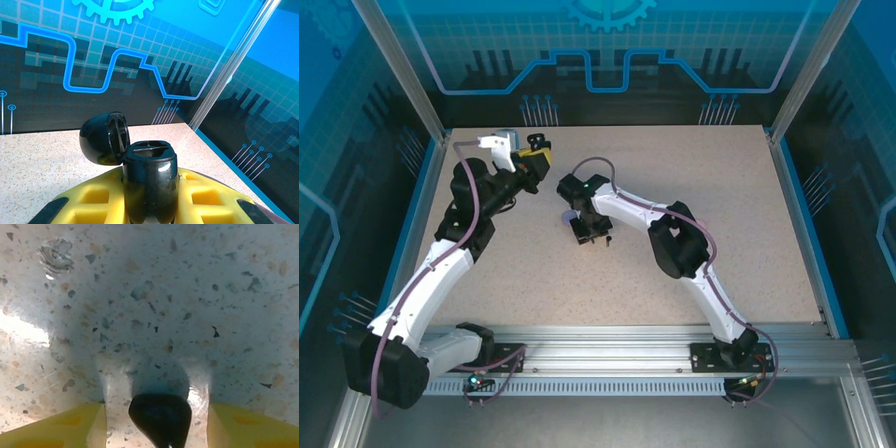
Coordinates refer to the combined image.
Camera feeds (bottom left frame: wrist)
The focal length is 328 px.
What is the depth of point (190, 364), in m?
0.086
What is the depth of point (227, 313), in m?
0.080
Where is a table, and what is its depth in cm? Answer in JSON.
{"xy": [284, 262], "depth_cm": 7.5}
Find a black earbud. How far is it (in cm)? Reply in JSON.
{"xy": [162, 421], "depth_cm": 8.2}
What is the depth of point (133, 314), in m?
0.082
